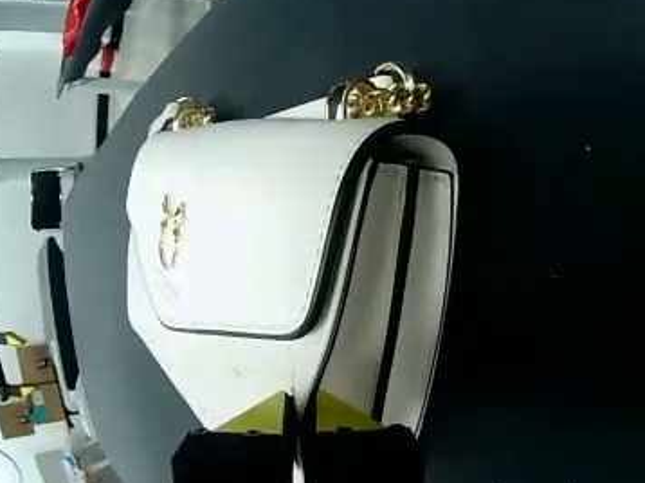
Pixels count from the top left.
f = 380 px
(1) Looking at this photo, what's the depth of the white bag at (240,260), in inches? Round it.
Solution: 5 in.
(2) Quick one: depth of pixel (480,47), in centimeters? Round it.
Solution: 12 cm.
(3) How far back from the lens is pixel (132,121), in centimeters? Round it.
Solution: 40 cm.
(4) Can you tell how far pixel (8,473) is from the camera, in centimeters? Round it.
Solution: 184 cm.
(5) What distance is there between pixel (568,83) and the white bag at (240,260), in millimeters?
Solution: 128 mm.
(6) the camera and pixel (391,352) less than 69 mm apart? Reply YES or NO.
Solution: NO.
